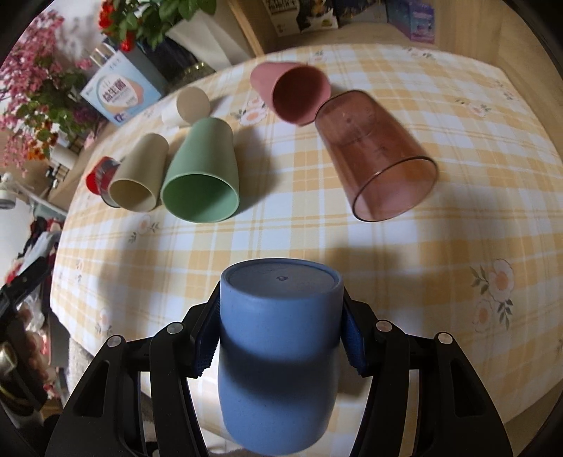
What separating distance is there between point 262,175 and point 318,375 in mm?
190

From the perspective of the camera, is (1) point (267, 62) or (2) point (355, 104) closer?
(2) point (355, 104)

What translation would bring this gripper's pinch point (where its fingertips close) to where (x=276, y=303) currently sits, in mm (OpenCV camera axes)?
(-2, -12, -55)

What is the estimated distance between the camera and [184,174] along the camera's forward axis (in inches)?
6.05

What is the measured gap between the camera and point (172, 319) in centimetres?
19.4

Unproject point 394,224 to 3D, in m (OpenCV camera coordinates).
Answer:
(0.094, -0.007, 0.158)

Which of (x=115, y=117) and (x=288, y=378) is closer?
(x=288, y=378)

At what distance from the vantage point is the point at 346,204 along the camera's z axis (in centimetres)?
17.9

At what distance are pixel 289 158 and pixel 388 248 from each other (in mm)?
132

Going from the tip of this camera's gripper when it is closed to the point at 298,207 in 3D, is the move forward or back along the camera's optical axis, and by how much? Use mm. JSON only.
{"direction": "forward", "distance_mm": 64}

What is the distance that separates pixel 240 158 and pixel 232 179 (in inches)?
2.93

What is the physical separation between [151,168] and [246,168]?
12.8cm

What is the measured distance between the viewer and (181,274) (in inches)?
8.23

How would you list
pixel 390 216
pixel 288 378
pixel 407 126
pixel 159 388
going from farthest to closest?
pixel 407 126
pixel 390 216
pixel 288 378
pixel 159 388

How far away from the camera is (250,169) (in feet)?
0.744

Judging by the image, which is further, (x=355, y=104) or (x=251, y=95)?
(x=251, y=95)

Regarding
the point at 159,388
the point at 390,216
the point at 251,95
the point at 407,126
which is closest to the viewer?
the point at 159,388

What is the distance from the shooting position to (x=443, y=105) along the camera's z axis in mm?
179

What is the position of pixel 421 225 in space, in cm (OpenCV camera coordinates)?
(11.7, -0.6, 14.9)

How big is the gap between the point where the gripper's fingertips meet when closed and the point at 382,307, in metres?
0.078

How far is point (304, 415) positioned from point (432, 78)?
400mm

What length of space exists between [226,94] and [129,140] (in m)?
0.291

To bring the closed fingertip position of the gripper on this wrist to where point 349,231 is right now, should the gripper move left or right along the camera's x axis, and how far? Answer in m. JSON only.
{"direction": "right", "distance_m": 0.056}

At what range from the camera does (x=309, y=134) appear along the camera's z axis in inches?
8.66

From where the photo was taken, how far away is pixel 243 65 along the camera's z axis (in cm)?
34.1

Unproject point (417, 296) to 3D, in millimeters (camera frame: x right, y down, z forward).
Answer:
(104, 47, 133)

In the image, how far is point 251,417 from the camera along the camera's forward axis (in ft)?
0.221
